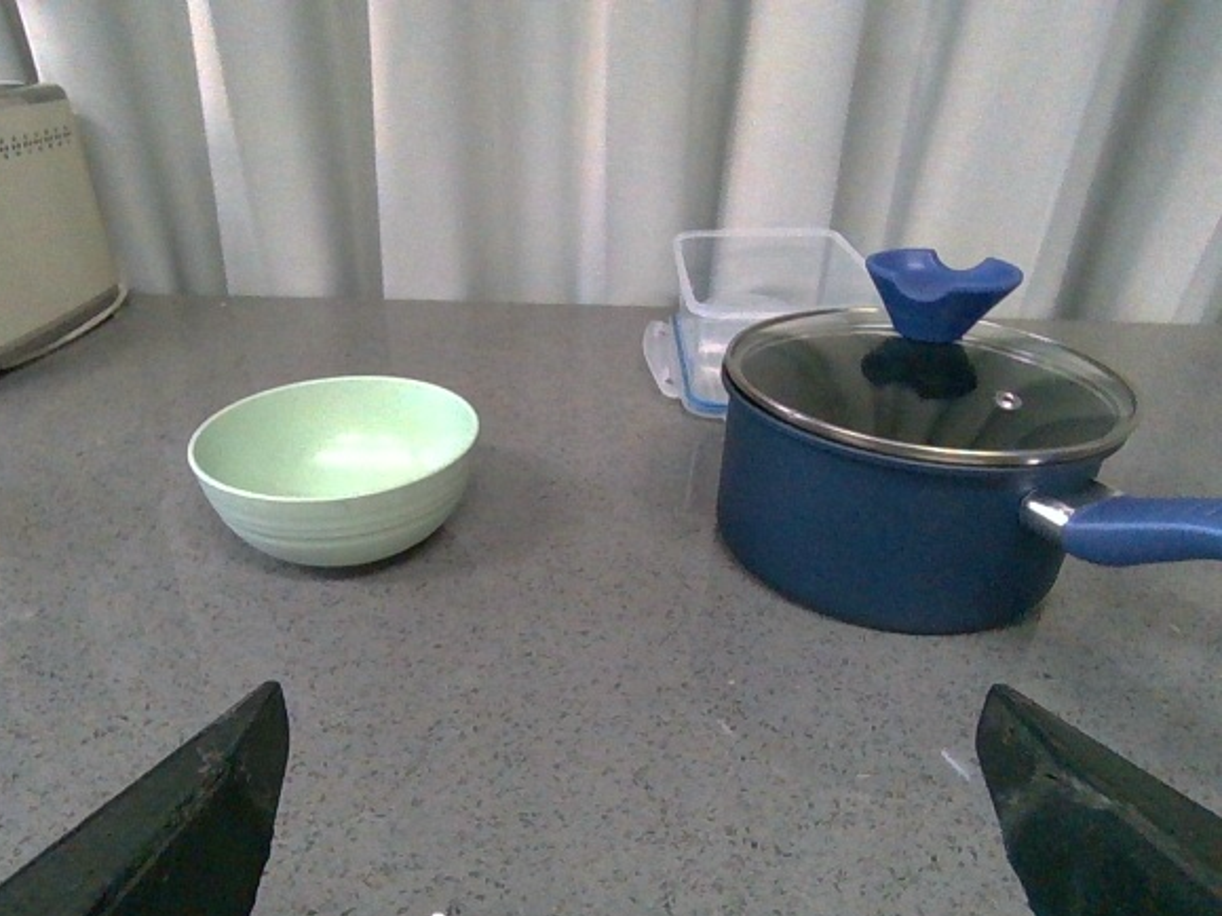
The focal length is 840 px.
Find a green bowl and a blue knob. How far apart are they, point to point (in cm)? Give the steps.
Green bowl: at (338, 469), depth: about 45.1 cm
Blue knob: at (933, 300), depth: about 33.5 cm
Offset in the image plane: about 27.4 cm
Depth offset = 45.1 - 33.5 = 11.6 cm
Distance = sqrt(offset in the image plane^2 + depth offset^2) = sqrt(27.4^2 + 11.6^2) = 29.8 cm
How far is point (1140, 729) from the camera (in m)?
0.308
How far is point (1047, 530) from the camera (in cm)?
30.9
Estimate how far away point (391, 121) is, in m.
0.693
